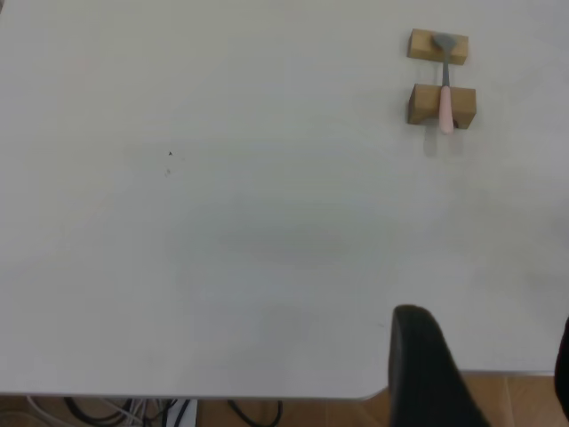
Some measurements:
I want to know how far the spot at x=277, y=354 is from the camera. (Unit: centimetres) Roughly is fine.
=> ~47 centimeters.
From the camera, how far is the spot at x=405, y=94 (centimetres)? Roughly is fine.
=> ~59 centimeters.
Checking: how far is the spot at x=410, y=162 from my camera right now (centimetres)? Roughly is fine.
=> ~55 centimeters.
Report the depth value at the spot at x=48, y=119. (Unit: centimetres) Roughly is fine.
=> ~58 centimeters.
How far back from the lens is the spot at x=526, y=162 (centimetres)? Roughly is fine.
=> ~55 centimeters.
What depth does the camera see the spot at x=163, y=242 at (centimetres)? Roughly is fine.
=> ~51 centimeters.
